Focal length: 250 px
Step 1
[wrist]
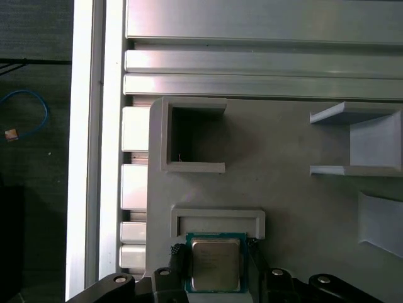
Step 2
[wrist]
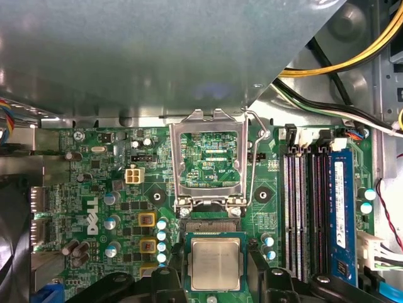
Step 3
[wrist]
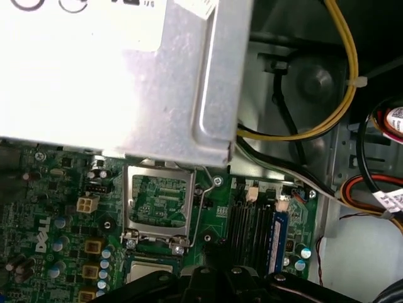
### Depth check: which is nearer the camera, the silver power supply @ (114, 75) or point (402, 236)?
silver power supply @ (114, 75)

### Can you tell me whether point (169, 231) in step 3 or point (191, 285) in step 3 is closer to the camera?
point (191, 285) in step 3

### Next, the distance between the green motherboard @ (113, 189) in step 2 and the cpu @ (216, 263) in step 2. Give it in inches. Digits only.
3

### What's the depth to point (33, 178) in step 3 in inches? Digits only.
7

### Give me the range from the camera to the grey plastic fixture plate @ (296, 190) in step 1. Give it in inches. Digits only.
7

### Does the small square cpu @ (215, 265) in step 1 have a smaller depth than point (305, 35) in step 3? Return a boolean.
true

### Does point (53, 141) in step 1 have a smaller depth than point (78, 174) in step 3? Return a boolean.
false

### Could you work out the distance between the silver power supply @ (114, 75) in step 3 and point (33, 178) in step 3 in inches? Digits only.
7

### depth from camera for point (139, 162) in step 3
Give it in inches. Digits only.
7

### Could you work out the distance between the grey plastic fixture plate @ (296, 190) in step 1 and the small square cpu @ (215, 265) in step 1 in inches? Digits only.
3

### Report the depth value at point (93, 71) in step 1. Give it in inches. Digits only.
7

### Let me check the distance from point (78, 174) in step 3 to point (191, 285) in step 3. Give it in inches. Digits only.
5

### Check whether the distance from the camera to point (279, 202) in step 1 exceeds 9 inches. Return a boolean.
false

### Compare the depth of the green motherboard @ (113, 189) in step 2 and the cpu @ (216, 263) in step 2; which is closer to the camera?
cpu

